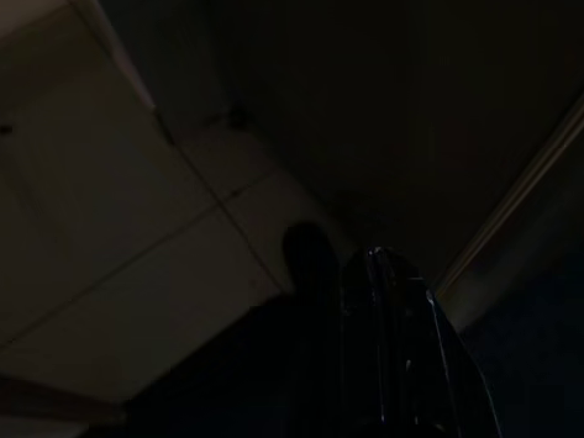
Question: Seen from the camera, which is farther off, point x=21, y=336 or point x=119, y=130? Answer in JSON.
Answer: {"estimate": "point x=119, y=130"}

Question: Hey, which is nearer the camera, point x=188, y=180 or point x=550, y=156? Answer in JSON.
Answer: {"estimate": "point x=550, y=156"}

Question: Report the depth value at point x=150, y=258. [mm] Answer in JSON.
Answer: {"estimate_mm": 822}

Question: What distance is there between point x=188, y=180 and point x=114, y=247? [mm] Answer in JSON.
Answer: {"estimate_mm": 160}

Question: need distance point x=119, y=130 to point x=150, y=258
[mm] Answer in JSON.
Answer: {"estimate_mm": 260}

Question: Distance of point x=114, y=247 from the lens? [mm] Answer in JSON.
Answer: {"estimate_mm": 838}

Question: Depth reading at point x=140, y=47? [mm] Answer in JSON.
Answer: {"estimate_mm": 735}

